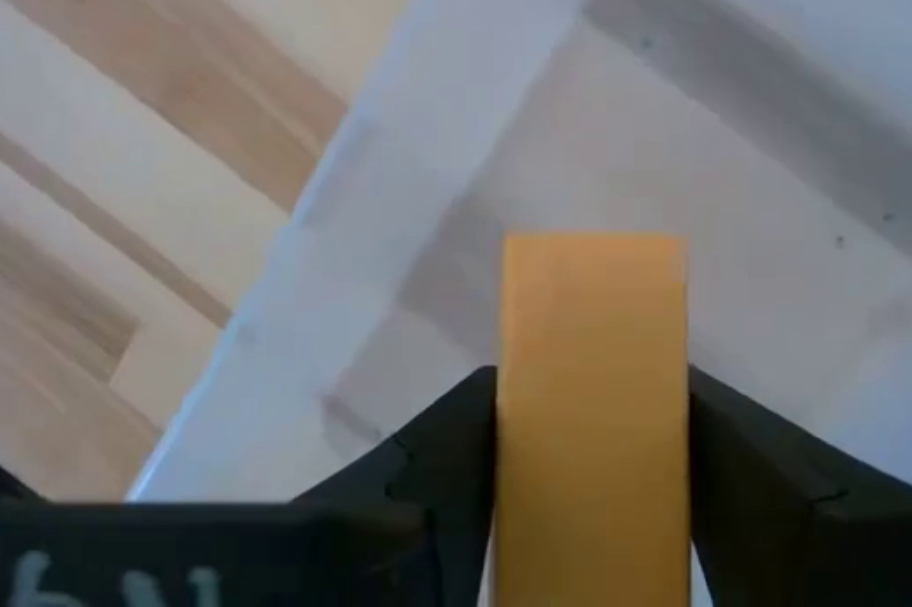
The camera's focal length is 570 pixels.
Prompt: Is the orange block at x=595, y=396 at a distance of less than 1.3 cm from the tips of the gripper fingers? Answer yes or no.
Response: No.

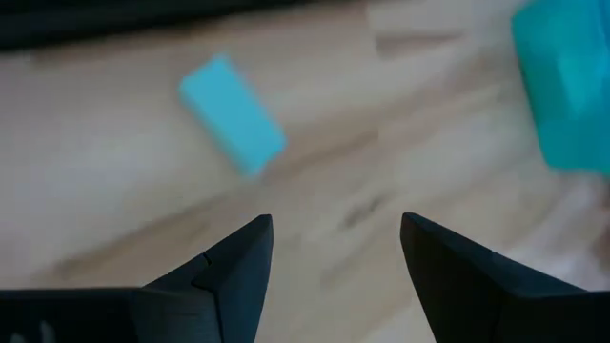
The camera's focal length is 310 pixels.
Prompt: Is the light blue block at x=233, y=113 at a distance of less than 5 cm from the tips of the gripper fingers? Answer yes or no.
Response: No.

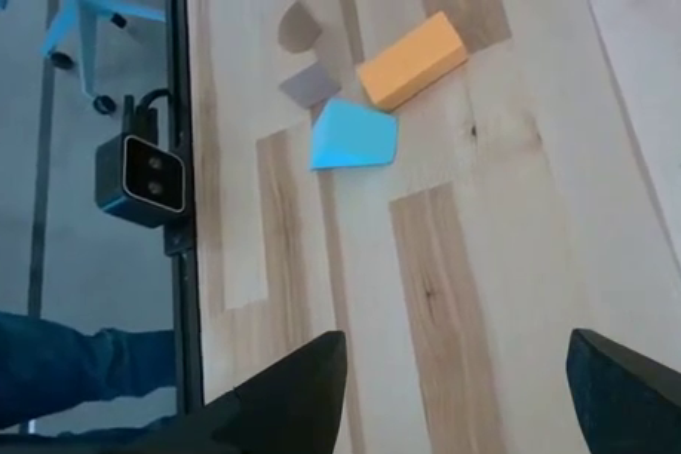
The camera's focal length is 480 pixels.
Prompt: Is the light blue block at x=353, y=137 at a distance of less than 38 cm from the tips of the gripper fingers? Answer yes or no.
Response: Yes.

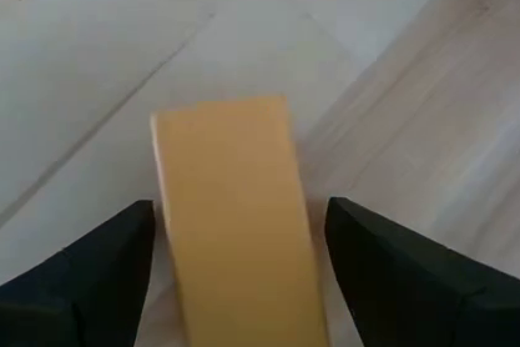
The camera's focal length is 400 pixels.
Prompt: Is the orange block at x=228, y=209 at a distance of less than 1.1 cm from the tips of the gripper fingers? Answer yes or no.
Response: No.

